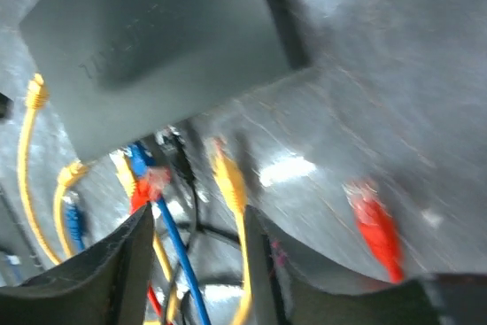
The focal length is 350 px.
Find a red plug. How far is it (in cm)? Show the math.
Position in the image: (375, 224)
Endpoints: (363, 237), (394, 222)
Apparent size = √((394 - 363)² + (237 - 222)²) = 34 px
True size ≈ 1.6 cm
Distance = focal length · true size / apparent size = 350 · 1.6 / 34 = 16.5 cm
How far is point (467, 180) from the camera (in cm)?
14.1
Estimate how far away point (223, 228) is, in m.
0.221
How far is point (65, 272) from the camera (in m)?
0.081
